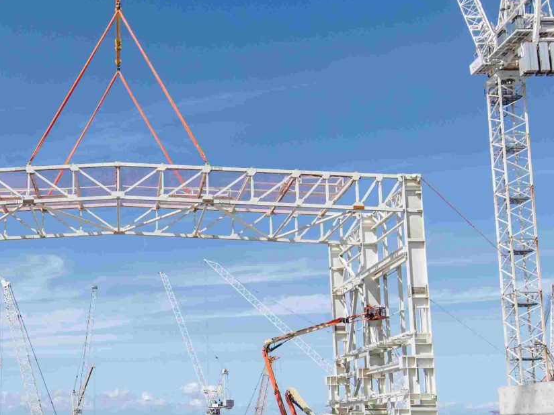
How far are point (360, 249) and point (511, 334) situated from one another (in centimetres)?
1612

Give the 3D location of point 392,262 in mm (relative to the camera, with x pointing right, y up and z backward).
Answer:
(4476, -2217, -38277)

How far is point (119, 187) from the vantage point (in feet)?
114

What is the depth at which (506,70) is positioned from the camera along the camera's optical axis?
2260 inches

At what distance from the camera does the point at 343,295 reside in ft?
145

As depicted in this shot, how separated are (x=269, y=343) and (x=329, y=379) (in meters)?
3.27

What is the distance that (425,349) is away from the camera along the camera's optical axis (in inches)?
1430

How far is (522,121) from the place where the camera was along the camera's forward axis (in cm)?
5683

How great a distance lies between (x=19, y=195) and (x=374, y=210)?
14475 millimetres

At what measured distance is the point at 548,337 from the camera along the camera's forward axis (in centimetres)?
5523

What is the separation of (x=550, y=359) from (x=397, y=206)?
21134 millimetres

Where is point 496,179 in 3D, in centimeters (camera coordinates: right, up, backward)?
(1255, 166, -5697)

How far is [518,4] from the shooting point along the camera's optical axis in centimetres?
5598

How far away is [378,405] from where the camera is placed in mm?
39721

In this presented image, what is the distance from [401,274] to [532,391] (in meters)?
7.10

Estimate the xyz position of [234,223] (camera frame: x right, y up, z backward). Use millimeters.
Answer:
(-1881, -660, -37961)

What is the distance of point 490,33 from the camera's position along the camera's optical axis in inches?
2286
